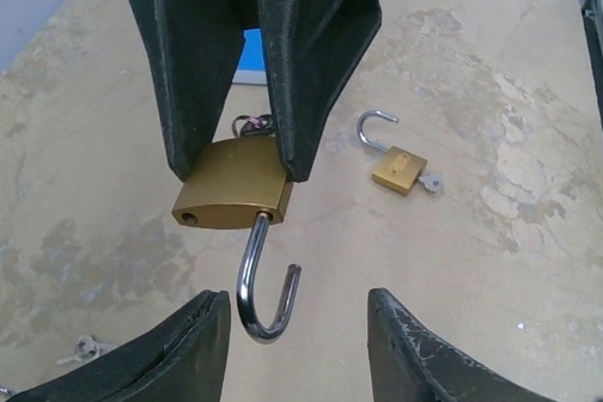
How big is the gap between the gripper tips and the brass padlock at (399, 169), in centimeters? It measures 38.1 cm.
